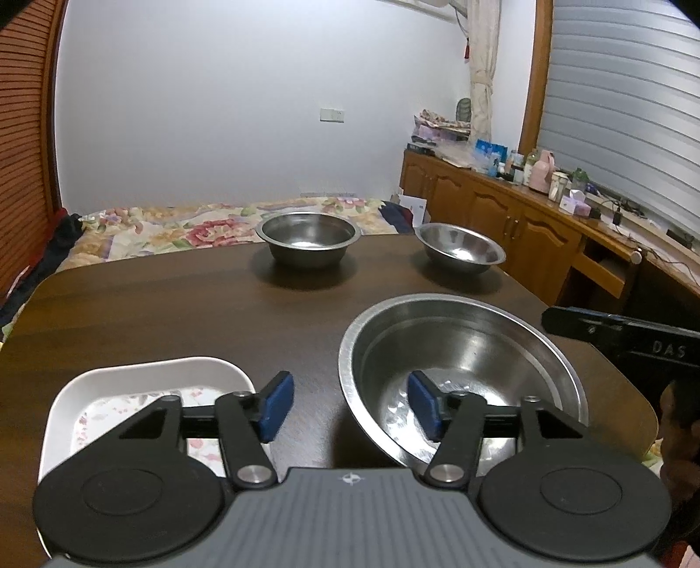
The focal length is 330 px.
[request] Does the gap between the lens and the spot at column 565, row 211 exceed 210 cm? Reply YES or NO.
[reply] NO.
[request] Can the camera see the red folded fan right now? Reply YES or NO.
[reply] NO.
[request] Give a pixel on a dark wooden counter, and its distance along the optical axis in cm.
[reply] column 174, row 315, 28.4 cm
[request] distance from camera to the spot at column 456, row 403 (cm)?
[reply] 9.6 cm from the camera.
